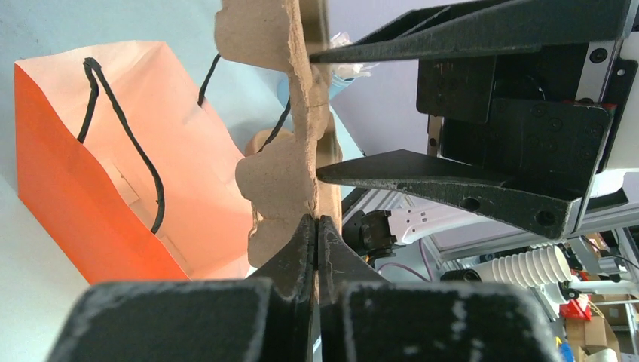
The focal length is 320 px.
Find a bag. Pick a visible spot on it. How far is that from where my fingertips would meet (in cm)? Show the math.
Where the fingertips would meet: at (317, 220), depth: about 14.9 cm
Bag: at (100, 186), depth: about 22.9 cm
Forward = object depth - fingertip depth = 22.9 - 14.9 = 8.0 cm
Right of the fingertips: about -15.6 cm
Down from the fingertips: about -1.5 cm
Straight-line distance = sqrt(forward^2 + right^2 + down^2) = sqrt(8.0^2 + (-15.6)^2 + (-1.5)^2) = 17.6 cm
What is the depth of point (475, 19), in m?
0.13
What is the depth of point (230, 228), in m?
0.35
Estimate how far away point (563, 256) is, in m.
0.81
